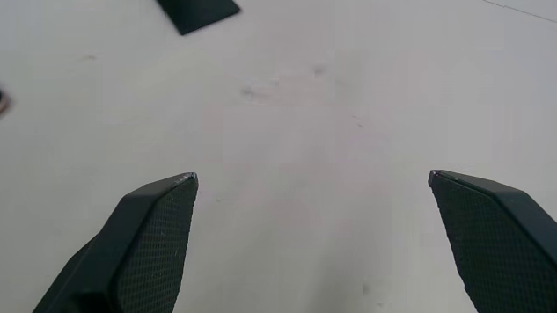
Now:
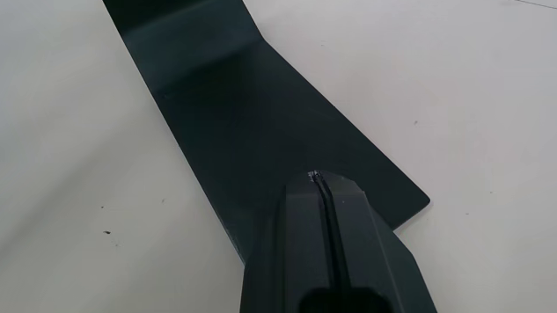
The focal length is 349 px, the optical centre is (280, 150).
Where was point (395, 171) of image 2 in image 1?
[229, 3]
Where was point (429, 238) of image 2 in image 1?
[234, 19]
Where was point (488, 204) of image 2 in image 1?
[257, 11]
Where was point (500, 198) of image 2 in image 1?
[262, 10]
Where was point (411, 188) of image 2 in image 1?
[233, 8]
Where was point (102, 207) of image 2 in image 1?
[118, 11]
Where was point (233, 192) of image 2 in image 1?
[168, 7]
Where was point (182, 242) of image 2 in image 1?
[149, 19]
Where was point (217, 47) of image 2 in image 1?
out of view
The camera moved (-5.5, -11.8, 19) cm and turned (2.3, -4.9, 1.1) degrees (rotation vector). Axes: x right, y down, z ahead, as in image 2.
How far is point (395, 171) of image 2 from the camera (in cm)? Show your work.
In image 1: (229, 3)
Lens distortion: small
Without the rotation = (229, 3) rotated by (-2.3, 4.9, -1.1) degrees = (257, 21)
Disparity in y = 21 − 171 = -150 px
Pixels from centre = 21 − 150 = -129 px
Depth = (focal length × move down − pixels from centre × move ahead) ÷ disparity = (349 × (-11.8) − (-129) × 19) ÷ (-150) = (-4118.2 − (-2451)) ÷ (-150) = -1667.2 ÷ (-150) = 11.1 cm
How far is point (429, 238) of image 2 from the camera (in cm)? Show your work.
In image 1: (234, 19)
Lens distortion: small
Without the rotation = (234, 19) rotated by (-2.3, 4.9, -1.1) degrees = (262, 36)
Disparity in y = 36 − 238 = -202 px
Pixels from centre = 36 − 150 = -114 px
Depth = (focal length × move down − pixels from centre × move ahead) ÷ disparity = (349 × (-11.8) − (-114) × 19) ÷ (-202) = (-4118.2 − (-2166)) ÷ (-202) = -1952.2 ÷ (-202) = 9.7 cm
